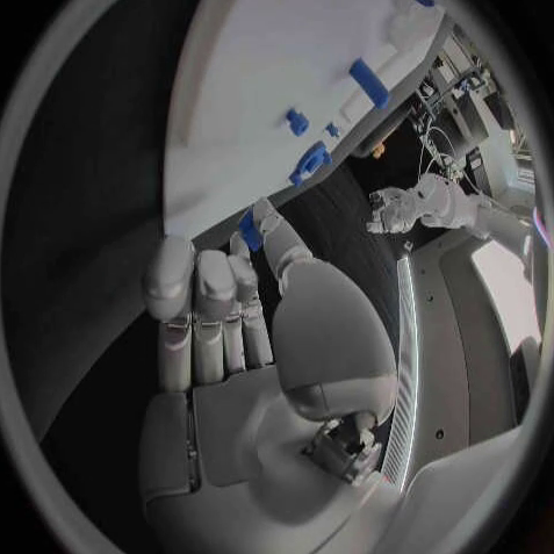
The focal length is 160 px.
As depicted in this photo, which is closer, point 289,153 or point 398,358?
point 289,153

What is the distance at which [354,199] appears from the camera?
193.7 centimetres

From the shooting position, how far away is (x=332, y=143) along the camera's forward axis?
0.271m

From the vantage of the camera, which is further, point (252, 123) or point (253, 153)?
point (253, 153)

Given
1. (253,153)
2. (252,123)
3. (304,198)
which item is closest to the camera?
(252,123)

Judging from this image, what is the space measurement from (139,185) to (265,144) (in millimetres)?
102

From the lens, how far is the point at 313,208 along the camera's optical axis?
1101 mm

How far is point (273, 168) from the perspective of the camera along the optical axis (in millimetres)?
182

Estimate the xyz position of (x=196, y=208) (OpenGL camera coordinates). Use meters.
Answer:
(-0.072, 0.050, -0.125)

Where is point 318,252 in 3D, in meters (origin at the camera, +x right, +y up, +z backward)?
(0.260, 0.121, -0.946)

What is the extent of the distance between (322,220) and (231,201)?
1064 mm

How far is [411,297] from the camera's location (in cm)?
175.4

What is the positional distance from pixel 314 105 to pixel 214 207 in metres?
0.128

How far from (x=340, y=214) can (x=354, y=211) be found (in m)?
0.486

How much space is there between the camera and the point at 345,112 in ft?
0.529

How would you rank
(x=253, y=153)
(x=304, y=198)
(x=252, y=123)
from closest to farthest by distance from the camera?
1. (x=252, y=123)
2. (x=253, y=153)
3. (x=304, y=198)

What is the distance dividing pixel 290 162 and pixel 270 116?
0.128 metres

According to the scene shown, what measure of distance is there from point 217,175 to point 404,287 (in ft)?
9.142

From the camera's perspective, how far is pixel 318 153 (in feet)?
0.714

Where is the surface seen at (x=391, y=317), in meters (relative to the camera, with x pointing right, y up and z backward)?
(1.278, -0.361, -1.447)

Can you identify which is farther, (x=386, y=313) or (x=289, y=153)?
(x=386, y=313)

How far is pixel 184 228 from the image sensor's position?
0.435 feet

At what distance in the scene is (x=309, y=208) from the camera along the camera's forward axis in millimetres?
1065
